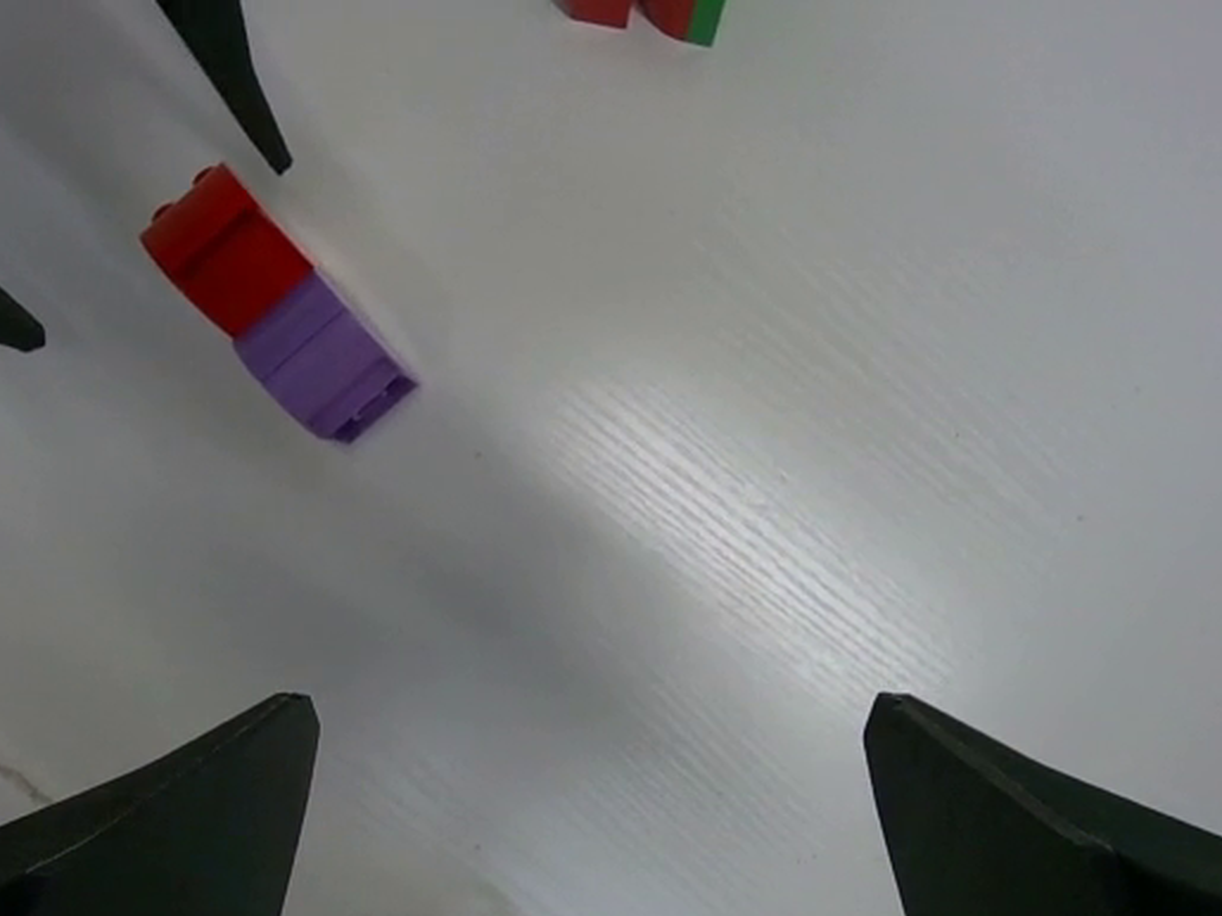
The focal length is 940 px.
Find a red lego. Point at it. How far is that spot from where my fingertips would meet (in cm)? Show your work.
Where the fingertips would meet: pixel (588, 716), depth ≈ 14.9 cm
Red lego: pixel (217, 243), depth ≈ 25.2 cm
Ahead = object depth - fingertip depth = 25.2 - 14.9 = 10.3 cm
Right of the fingertips ≈ -10.3 cm
Down from the fingertips ≈ -11.3 cm
Straight-line distance = √(ahead² + right² + down²) = √(10.3² + (-10.3)² + (-11.3)²) = 18.4 cm
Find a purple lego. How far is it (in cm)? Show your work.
Position in the image: (312, 354)
Edge pixels: (281, 403), (365, 329)
Size in pixels = √((365 - 281)² + (403 - 329)²) = 112 px
True size ≈ 3.1 cm
Distance from the camera = focal length × true size / size in pixels = 940 × 3.1 / 112 = 26.0 cm
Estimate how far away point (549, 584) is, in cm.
32.0
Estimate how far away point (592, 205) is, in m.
0.310
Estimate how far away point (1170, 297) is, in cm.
31.8
